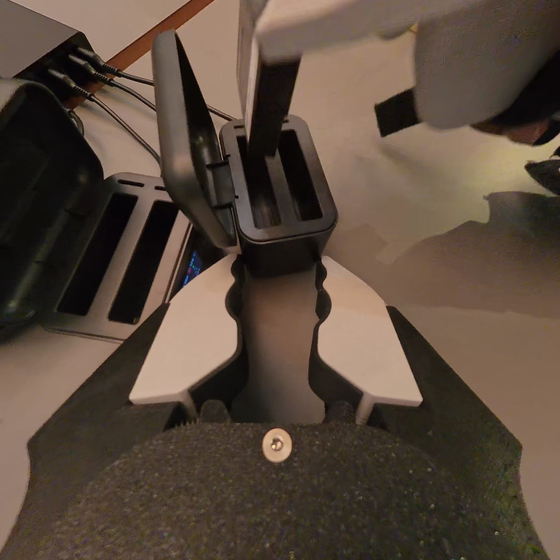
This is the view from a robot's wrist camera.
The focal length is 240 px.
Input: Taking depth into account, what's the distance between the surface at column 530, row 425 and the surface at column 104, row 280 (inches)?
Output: Around 9 inches, point to point.
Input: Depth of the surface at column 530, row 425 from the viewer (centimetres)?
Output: 13 centimetres or so.
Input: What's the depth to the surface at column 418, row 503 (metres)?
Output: 0.04 metres from the camera.
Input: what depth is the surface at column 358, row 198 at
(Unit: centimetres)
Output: 18 centimetres or so.
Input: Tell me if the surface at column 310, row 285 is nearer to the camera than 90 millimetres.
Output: No.
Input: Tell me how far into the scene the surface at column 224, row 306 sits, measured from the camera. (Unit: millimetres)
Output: It's about 90 millimetres away.
